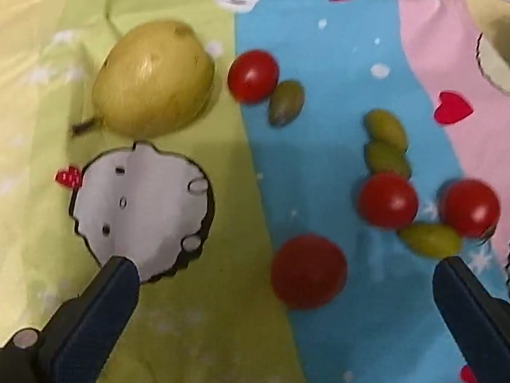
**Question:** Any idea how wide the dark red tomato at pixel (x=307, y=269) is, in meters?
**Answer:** 0.032m.

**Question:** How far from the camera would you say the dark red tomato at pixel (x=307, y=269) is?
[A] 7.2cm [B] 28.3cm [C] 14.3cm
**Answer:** [C]

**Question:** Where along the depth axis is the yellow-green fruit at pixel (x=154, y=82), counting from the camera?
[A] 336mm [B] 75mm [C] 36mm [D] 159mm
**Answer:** [D]

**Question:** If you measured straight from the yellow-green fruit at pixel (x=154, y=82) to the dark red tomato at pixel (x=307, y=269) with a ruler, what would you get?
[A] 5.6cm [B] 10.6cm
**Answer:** [B]

